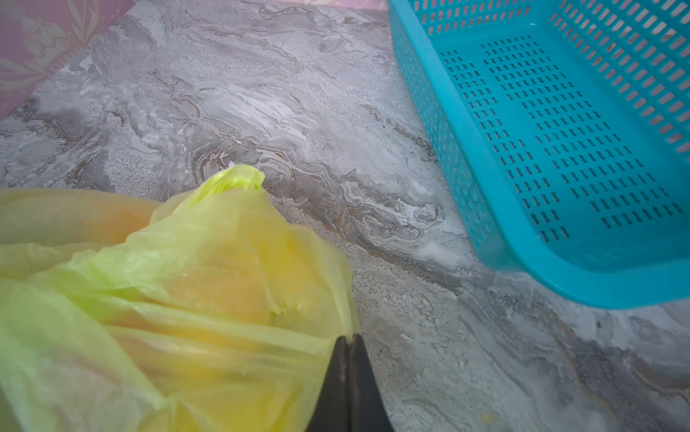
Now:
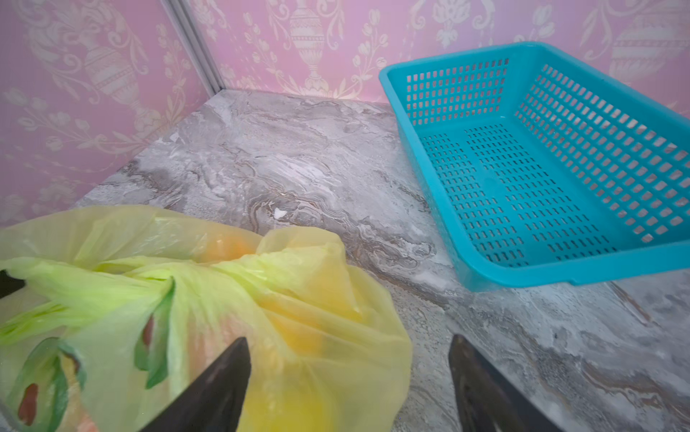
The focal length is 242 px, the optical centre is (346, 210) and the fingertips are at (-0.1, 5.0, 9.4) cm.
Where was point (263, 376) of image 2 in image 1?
out of view
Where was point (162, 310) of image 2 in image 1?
out of view
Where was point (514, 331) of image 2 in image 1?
[546, 320]
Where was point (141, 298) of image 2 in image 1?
out of view
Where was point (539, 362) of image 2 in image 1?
[577, 360]
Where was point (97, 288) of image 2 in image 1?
out of view
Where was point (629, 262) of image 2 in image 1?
out of view
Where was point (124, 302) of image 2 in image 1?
out of view
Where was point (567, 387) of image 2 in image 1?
[612, 391]
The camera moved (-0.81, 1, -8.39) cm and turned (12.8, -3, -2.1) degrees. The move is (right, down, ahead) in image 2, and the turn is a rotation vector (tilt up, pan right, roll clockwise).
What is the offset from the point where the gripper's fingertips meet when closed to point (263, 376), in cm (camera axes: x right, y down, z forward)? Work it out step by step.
Match in image 1: out of view, so can't triangulate
Estimated depth ≈ 12.2 cm
Right of the camera ≈ -4.2 cm
Down from the camera ≈ 7.8 cm
Offset = (right, down, depth) − fingertips = (-4.2, 7.8, 12.2) − (-0.1, 5.0, 9.4) = (-4.1, 2.8, 2.8) cm
Would the fingertips close on that exact spot? no
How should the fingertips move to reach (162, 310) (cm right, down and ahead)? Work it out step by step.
Match in image 1: out of view, so can't triangulate
Estimated depth ≈ 13.8 cm
Right of the camera ≈ -10.5 cm
Down from the camera ≈ 5.3 cm
Offset = (right, down, depth) − fingertips = (-10.5, 5.3, 13.8) − (-0.1, 5.0, 9.4) = (-10.4, 0.3, 4.4) cm
Would the fingertips close on that exact spot? no
